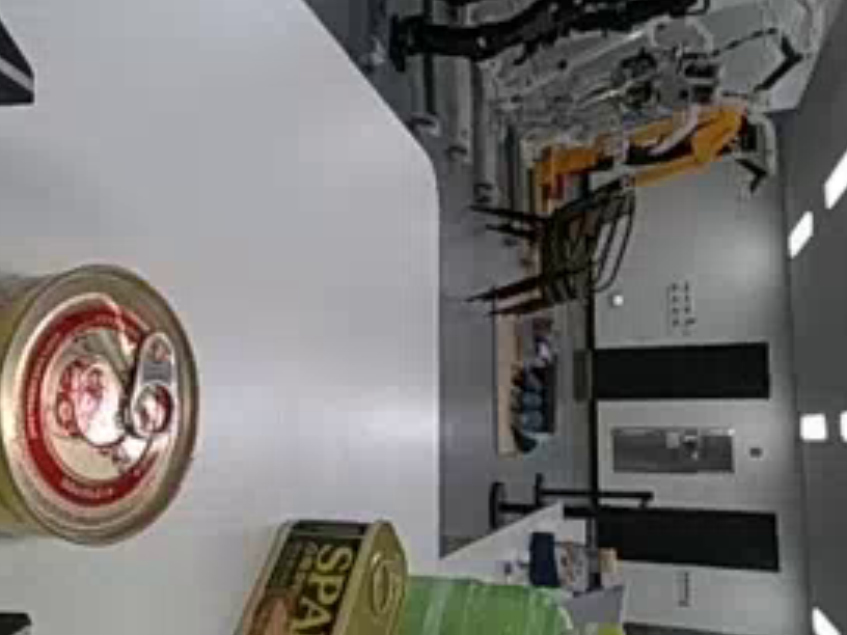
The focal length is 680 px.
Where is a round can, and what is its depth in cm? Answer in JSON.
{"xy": [57, 390], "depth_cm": 17.2}
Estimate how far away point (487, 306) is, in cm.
432.7
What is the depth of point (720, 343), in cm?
715.2
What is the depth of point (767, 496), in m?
6.94
